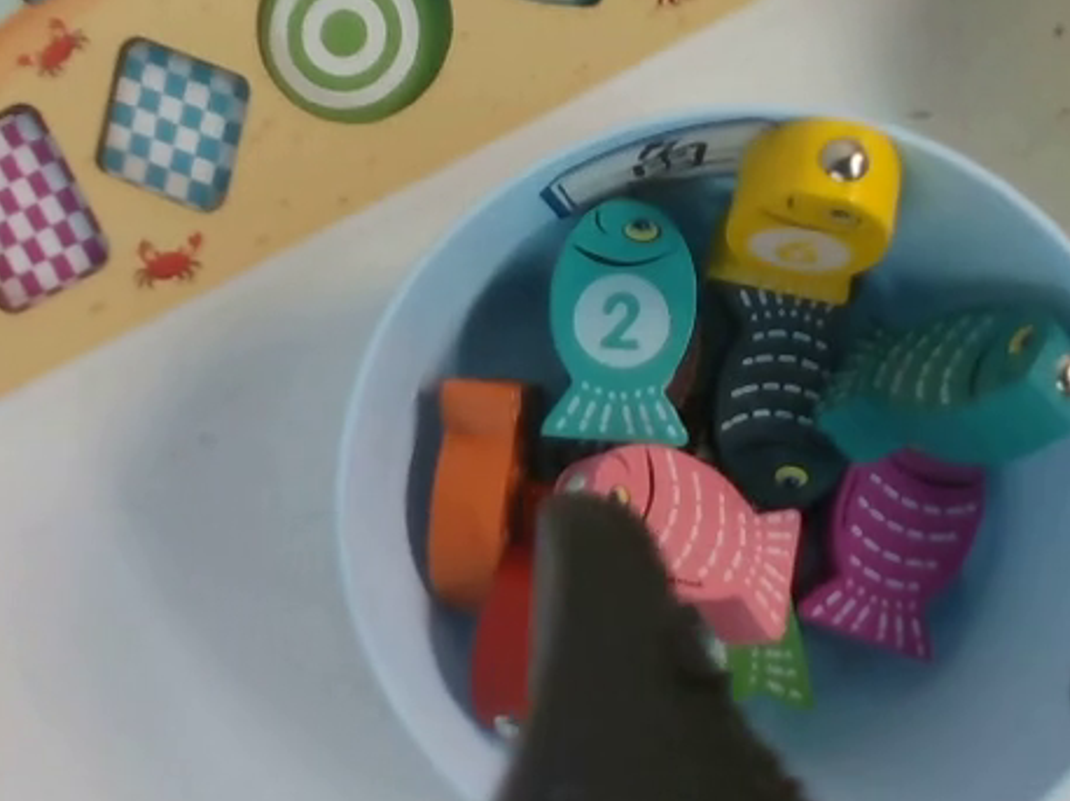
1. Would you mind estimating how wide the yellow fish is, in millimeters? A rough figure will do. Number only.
23
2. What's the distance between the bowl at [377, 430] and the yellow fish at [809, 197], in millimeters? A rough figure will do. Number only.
74
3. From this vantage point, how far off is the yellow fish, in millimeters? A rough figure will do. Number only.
205
